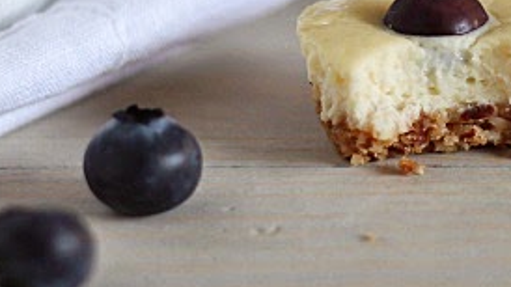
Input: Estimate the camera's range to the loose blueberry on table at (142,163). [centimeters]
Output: Looks like 35.4 cm.
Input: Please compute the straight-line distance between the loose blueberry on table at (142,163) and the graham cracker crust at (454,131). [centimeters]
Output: Somewhere around 4.7 cm.
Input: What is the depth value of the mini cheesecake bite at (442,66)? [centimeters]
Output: The mini cheesecake bite at (442,66) sits about 37.0 cm away.
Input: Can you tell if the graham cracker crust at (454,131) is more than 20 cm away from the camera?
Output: Yes.
